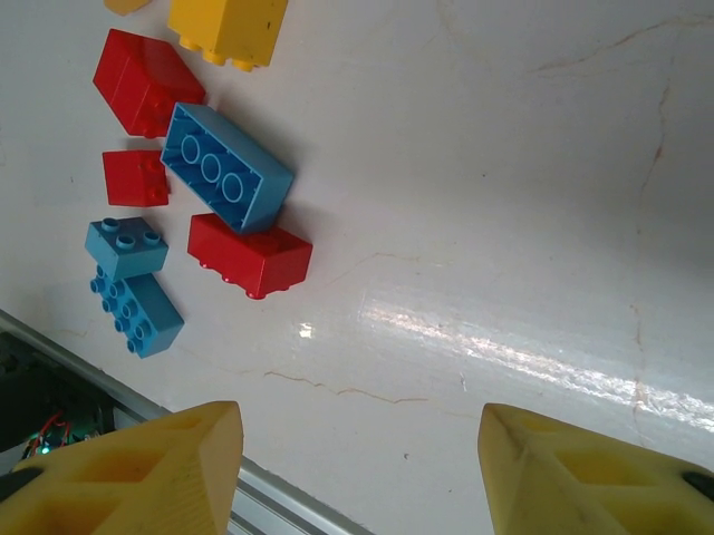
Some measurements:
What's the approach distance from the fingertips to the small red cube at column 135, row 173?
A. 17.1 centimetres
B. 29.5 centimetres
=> A. 17.1 centimetres
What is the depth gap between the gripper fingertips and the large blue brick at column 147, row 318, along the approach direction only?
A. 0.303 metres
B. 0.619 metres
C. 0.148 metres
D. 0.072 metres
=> C. 0.148 metres
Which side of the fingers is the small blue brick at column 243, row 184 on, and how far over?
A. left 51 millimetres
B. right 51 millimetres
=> A. left 51 millimetres
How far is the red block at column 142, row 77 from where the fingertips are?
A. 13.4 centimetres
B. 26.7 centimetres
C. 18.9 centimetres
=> C. 18.9 centimetres
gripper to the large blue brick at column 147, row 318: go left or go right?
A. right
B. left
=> B. left
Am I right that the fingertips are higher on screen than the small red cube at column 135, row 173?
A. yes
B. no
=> B. no
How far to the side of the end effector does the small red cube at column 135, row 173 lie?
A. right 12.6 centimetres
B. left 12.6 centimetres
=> B. left 12.6 centimetres
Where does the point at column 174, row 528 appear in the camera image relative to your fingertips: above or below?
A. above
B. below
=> B. below
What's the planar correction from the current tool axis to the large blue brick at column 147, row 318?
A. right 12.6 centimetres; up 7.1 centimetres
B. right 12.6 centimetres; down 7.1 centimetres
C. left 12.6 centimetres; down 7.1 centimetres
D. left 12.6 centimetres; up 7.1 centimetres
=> C. left 12.6 centimetres; down 7.1 centimetres
